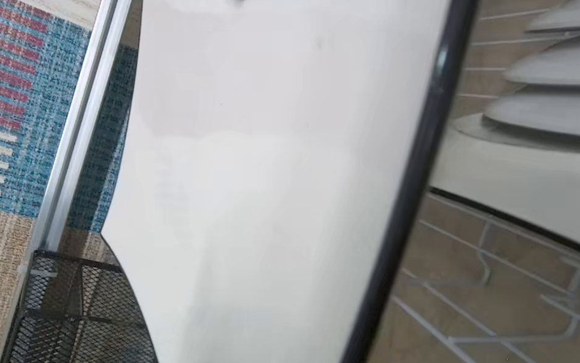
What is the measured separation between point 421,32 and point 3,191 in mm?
498

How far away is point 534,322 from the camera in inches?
14.07

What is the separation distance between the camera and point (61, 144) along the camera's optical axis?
40.2 centimetres

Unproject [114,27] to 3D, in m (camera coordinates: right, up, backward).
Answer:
(-0.184, 0.149, -0.402)

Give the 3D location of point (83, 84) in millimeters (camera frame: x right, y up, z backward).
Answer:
(-216, 94, -398)

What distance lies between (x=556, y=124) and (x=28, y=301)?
475 millimetres

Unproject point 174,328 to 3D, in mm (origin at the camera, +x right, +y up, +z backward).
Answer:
(-43, -50, -146)

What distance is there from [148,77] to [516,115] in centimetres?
17.4

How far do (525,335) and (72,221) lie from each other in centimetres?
46.4

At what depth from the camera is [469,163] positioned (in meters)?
0.18

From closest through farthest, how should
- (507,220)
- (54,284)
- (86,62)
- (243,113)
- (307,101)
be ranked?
(307,101)
(243,113)
(507,220)
(86,62)
(54,284)

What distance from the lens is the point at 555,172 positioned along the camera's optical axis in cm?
15.7

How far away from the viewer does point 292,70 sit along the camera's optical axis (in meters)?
0.10

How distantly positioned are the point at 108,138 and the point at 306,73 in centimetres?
43.9

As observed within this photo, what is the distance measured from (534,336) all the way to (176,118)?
1.087 ft

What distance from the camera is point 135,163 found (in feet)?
0.67

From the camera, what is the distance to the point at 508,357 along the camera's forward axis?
36.7cm

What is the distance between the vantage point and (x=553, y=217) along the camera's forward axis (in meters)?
0.14

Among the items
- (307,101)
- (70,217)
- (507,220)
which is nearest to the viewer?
(307,101)

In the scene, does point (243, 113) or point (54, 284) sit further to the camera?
point (54, 284)

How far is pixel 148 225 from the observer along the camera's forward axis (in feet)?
0.59

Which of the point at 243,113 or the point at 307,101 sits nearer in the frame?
the point at 307,101

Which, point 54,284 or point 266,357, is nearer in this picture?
point 266,357
